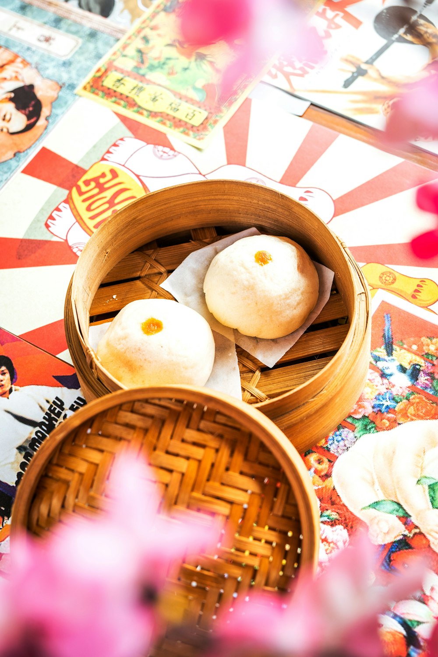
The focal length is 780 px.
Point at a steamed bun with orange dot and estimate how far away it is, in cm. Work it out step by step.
Position in the image: (157, 345)
Endpoints: (98, 344), (214, 347)
Size in pixels = √((214 - 98)² + (347 - 344)²) = 116 px
Physical size ≈ 6.6 cm
Depth = focal length · physical size / size in pixels = 780 · 6.6 / 116 = 44.4 cm
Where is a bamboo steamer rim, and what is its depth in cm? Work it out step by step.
Position in the image: (206, 399)
Endpoints: (48, 438), (305, 467)
Size in pixels = √((305 - 48)² + (467 - 438)²) = 259 px
Physical size ≈ 11.8 cm
Depth = focal length · physical size / size in pixels = 780 · 11.8 / 259 = 35.5 cm
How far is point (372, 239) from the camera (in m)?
0.542
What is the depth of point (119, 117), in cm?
61.4
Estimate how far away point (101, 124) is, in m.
0.612
